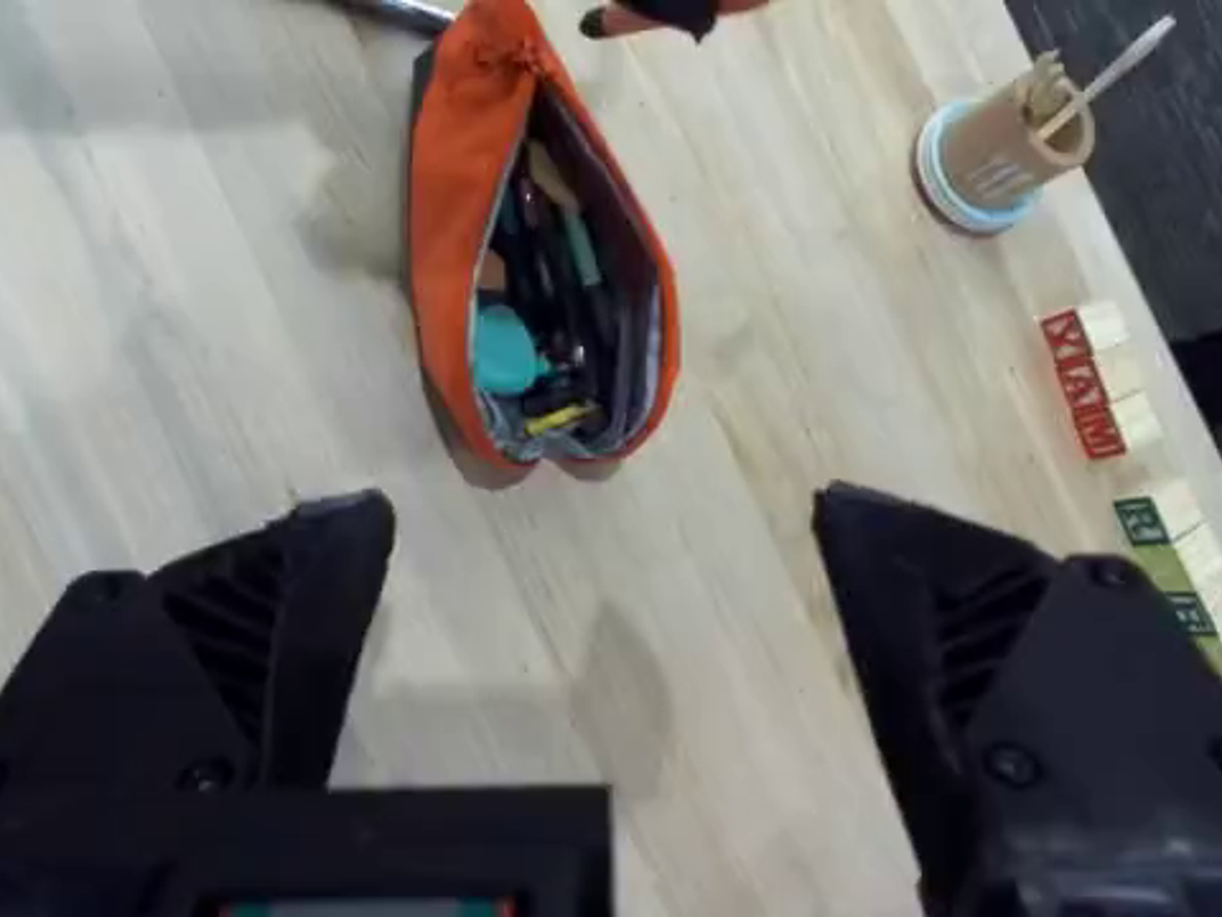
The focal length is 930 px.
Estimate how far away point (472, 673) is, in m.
0.44
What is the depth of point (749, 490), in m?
0.50
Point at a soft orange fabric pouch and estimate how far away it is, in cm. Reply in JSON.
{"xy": [497, 92], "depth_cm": 39.6}
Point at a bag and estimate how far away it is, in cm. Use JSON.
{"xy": [543, 281], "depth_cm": 44.1}
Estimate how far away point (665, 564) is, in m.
0.48
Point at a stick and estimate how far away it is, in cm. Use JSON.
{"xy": [1136, 52], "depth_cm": 48.7}
